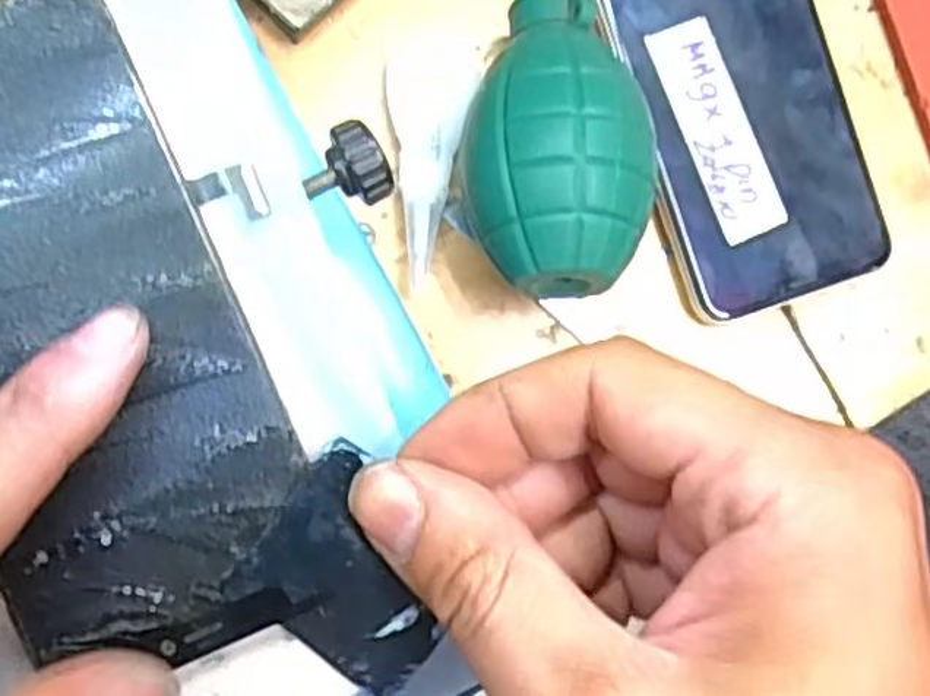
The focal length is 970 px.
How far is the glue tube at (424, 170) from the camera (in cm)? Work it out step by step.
Edge pixels: (478, 47), (411, 287)
Actual span ≈ 8.3 cm
Span in pixels = sqrt((478 - 411)^2 + (287 - 47)^2) = 249 px
Depth = focal length * actual span / span in pixels = 970 * 8.3 / 249 = 32.3 cm
